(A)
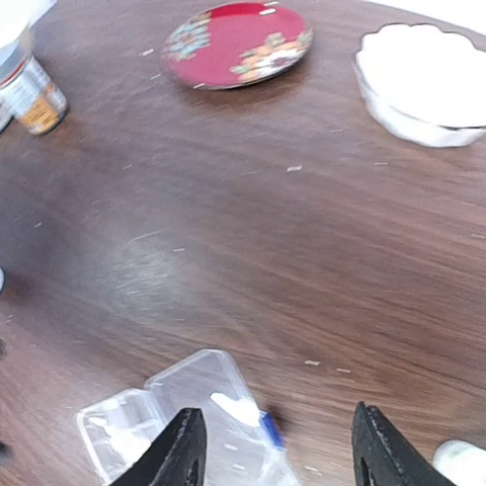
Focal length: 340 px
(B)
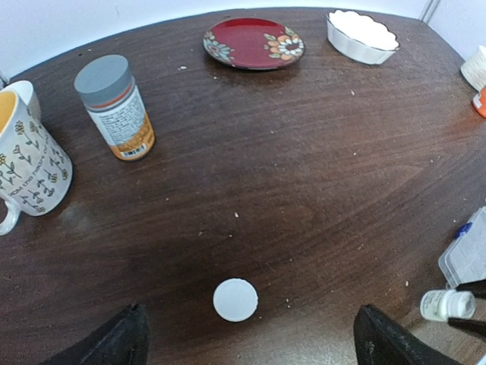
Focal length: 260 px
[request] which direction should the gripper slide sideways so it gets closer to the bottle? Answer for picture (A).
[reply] left
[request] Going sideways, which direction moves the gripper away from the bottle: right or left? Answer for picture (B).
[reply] right
